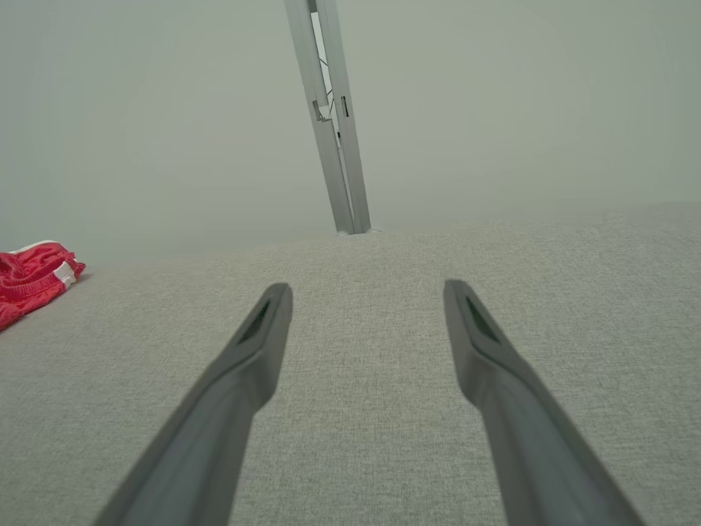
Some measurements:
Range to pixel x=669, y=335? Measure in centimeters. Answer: 25.2
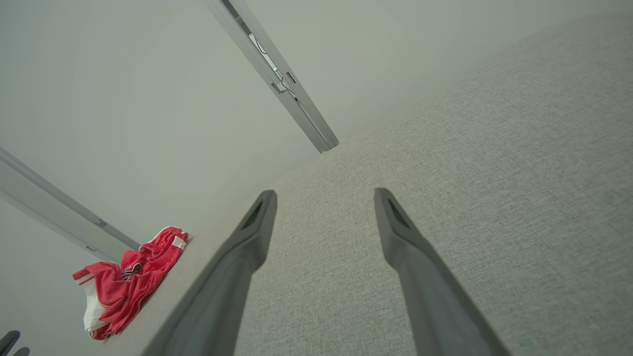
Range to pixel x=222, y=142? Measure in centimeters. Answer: 79.7
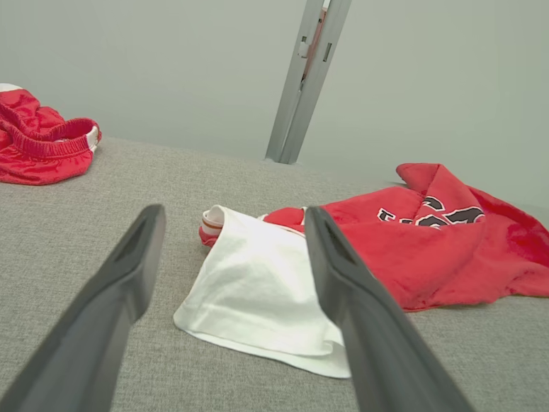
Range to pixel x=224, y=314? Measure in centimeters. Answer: 21.7
